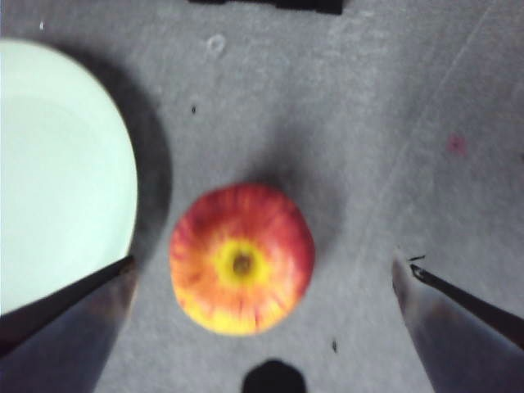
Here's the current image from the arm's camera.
<question>What is the vector from the point where the gripper's fingertips close together to the apple? Camera axes: x right, y up, z forward. Unit: inches.</question>
<answer>[-0.4, 0.1, 1.2]</answer>
